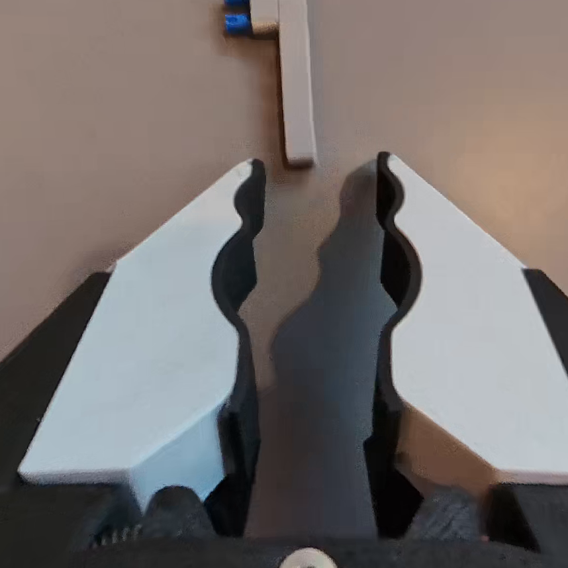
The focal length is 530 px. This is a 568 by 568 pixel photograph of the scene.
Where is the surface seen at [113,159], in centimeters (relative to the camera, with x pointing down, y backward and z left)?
(-3.9, -16.0, 5.0)

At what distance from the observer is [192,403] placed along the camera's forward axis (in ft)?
0.248

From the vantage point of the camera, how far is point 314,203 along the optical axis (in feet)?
0.509

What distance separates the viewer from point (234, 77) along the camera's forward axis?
15.4cm

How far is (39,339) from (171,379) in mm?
23

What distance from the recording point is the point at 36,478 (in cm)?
7.0

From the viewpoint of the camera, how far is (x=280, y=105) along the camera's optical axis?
0.153 meters

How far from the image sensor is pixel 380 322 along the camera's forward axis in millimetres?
156

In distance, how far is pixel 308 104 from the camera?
146 millimetres

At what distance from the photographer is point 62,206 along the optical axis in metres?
0.163

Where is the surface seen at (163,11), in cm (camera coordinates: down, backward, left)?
(-8.4, -15.5, 3.6)

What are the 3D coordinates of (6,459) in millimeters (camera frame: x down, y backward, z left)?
(20, -71, 33)

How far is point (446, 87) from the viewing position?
14.8 centimetres
